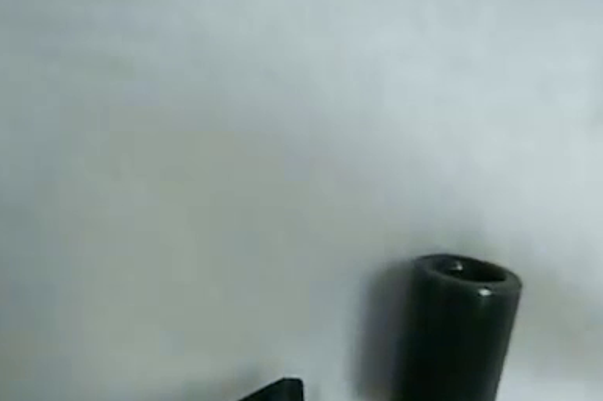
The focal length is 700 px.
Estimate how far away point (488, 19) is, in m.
0.105
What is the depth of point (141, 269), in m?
0.121
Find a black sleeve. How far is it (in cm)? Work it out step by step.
Position in the image: (452, 367)
Endpoints: (397, 357), (500, 377)
Size in the image = √((500 - 397)² + (377 - 357)²) = 105 px
Actual size ≈ 1.6 cm
Depth = focal length · actual size / size in the image = 700 · 1.6 / 105 = 10.7 cm
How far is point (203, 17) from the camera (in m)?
0.107
